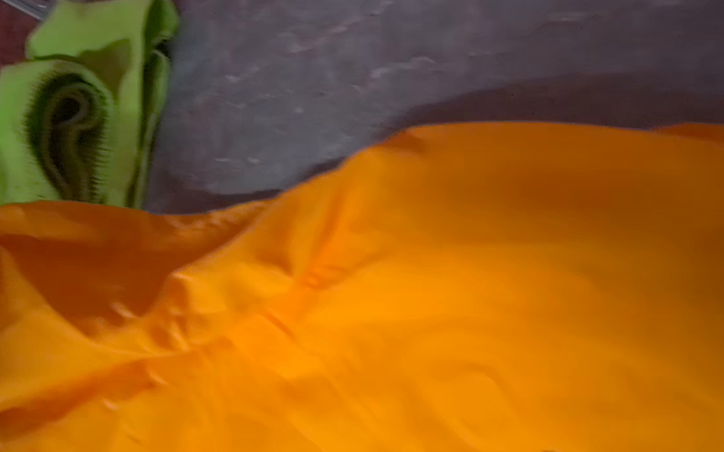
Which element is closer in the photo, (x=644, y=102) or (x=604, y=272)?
(x=604, y=272)

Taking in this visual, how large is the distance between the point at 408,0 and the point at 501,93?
0.077m

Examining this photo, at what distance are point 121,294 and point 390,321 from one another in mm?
135

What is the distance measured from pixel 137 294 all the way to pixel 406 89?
0.562 feet

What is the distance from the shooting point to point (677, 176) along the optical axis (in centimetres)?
16.1

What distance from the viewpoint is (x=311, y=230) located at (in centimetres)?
20.5

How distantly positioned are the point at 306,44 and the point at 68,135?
0.735 feet

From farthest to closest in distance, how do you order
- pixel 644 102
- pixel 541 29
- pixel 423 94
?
pixel 423 94, pixel 541 29, pixel 644 102

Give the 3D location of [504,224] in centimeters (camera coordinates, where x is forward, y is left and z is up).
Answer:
(17.4, -5.2, 0.0)

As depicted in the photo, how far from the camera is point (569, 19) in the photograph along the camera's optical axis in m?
0.203

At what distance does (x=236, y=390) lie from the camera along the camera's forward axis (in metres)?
0.229

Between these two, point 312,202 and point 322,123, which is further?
point 322,123

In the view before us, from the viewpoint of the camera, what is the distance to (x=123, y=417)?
0.757 ft

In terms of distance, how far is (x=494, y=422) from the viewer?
171mm

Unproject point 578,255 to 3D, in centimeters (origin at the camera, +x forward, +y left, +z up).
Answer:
(16.4, -7.4, -1.0)

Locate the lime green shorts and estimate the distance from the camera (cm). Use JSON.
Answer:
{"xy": [77, 119], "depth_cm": 35.1}

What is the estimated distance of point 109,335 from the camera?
0.645 ft

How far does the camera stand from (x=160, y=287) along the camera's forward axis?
0.215 m
